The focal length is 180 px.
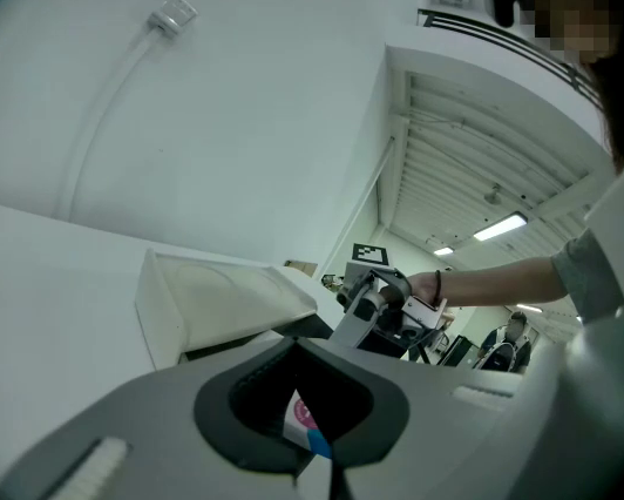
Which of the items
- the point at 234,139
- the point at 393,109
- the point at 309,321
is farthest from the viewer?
the point at 393,109

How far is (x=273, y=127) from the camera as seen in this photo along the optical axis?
571 mm

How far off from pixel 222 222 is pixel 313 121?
622 millimetres

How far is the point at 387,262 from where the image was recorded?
25.0 cm

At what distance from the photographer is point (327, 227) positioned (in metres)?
1.54

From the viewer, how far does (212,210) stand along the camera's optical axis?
0.55 meters

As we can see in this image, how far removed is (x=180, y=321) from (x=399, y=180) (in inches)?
137.65

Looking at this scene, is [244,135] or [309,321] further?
[244,135]

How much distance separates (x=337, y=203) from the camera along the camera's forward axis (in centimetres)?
145.8

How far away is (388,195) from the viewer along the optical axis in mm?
3358

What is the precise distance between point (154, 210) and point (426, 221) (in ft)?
15.31

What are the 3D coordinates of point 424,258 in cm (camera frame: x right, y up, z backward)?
(290.6, -22.8, -424.7)

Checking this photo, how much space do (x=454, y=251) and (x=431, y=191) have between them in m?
1.79

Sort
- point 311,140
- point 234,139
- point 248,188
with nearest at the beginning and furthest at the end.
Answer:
point 234,139, point 248,188, point 311,140

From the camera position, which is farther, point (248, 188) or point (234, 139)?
point (248, 188)

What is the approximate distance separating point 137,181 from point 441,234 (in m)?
5.04

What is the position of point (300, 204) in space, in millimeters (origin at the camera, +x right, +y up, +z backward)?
(-63, 264, -1008)

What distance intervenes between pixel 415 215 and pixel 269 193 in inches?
162.66

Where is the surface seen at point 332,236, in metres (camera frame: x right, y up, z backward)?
(0.210, 0.138, -1.798)

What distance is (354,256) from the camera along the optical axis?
10.27 inches

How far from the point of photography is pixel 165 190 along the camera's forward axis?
1.237 feet

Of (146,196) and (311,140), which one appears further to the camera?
(311,140)

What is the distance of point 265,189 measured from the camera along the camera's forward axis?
714 millimetres
